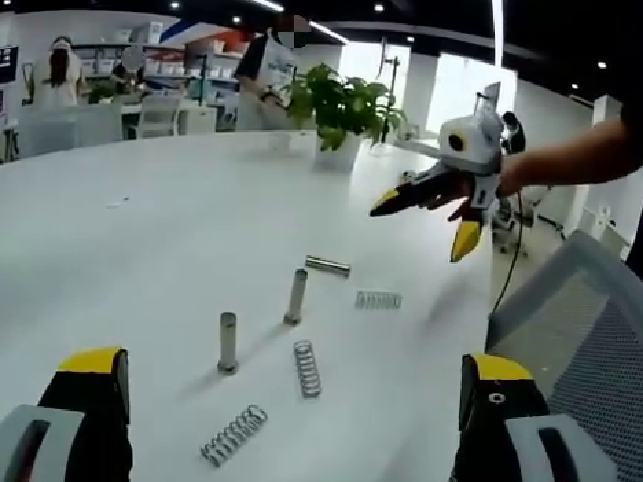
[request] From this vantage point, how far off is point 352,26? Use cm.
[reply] about 445.8 centimeters
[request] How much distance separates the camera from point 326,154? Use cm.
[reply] about 88.5 centimeters
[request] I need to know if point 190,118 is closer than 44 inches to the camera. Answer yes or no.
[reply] no
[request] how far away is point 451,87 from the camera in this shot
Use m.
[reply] about 4.275 meters
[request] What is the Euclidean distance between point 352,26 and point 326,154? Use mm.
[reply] about 5273 millimeters
